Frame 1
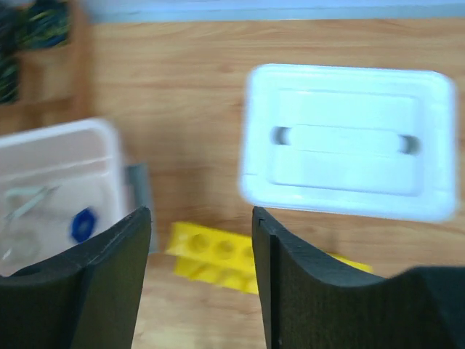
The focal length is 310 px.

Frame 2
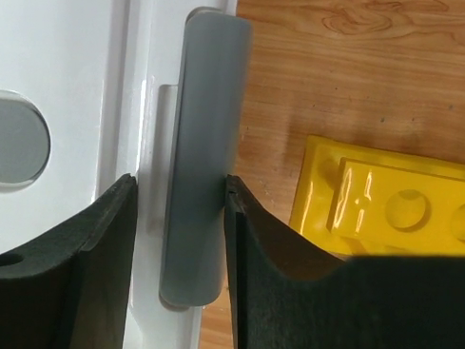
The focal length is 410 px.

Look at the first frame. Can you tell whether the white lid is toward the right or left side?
right
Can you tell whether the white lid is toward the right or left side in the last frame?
left
